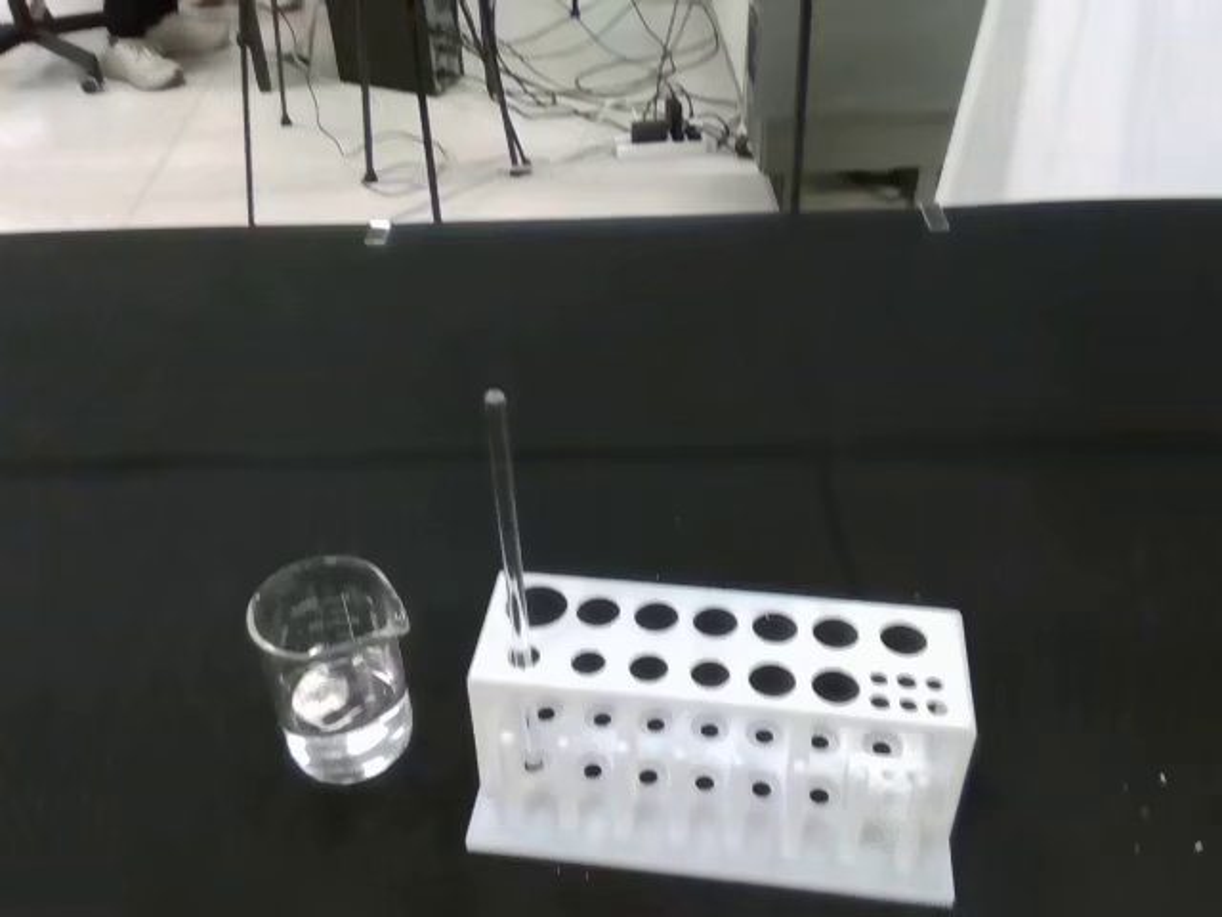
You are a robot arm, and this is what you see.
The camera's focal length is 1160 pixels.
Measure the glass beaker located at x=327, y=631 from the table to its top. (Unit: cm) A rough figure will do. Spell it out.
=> Ten centimetres
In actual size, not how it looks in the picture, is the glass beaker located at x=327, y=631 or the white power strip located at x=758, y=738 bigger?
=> The white power strip
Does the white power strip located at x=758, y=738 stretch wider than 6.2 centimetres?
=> Yes
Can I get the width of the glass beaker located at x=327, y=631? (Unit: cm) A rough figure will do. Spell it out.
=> Six centimetres
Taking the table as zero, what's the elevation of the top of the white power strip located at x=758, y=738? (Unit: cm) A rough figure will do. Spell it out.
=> Nine centimetres
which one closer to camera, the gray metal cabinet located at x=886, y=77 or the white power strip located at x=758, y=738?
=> The white power strip
